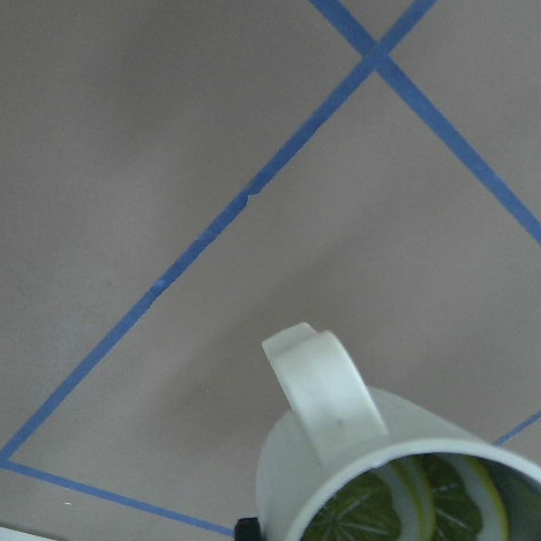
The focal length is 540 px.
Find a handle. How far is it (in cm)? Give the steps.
Location: (327, 393)
Endpoints: (289, 404), (357, 371)
Size in the image = sqrt((357 - 289)**2 + (404 - 371)**2) = 76 px
Real size ~ 1.7 cm
Depth = focal length * real size / size in the image = 540 * 1.7 / 76 = 12.1 cm
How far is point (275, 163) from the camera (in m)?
0.310
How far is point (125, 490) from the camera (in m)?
0.462
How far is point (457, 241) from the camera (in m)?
0.369
